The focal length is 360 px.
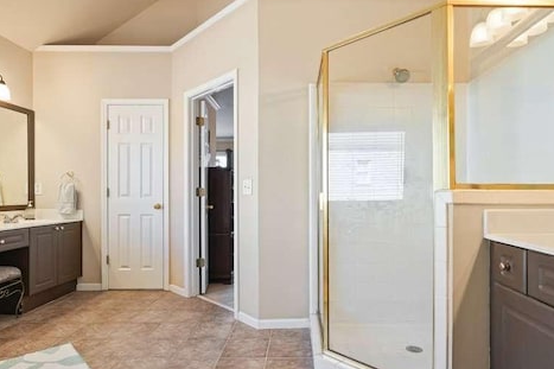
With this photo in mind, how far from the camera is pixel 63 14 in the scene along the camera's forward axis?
145 inches

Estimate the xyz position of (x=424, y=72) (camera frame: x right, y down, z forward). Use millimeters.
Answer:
(909, -684, 2181)

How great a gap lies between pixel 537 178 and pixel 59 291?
413 centimetres

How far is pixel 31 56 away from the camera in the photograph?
3.98m

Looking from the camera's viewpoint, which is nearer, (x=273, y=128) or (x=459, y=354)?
(x=459, y=354)

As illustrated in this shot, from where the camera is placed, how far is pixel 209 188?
4126 millimetres

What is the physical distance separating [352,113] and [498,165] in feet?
3.52

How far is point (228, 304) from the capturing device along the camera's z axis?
11.1ft

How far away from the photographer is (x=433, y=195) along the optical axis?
1623 millimetres

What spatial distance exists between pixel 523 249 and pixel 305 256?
1735mm

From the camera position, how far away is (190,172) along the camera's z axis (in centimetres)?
369

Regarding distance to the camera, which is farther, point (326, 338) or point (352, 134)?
point (352, 134)

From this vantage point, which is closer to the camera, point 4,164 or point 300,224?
point 300,224

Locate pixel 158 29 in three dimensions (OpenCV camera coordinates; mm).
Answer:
(-1324, -1748, 4231)

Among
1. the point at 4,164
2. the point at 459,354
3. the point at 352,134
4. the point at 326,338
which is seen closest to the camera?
the point at 459,354

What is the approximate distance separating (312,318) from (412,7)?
2.55m

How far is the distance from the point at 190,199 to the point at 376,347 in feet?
7.50

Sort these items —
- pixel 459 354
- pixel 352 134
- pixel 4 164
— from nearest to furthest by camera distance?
pixel 459 354, pixel 352 134, pixel 4 164

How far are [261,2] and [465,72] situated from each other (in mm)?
1648

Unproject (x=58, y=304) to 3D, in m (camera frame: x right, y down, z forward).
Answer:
(-2.03, 1.13, 3.49)

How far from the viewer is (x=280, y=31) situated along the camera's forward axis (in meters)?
2.88

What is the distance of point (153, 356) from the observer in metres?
2.33

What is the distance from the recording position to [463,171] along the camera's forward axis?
1622 millimetres
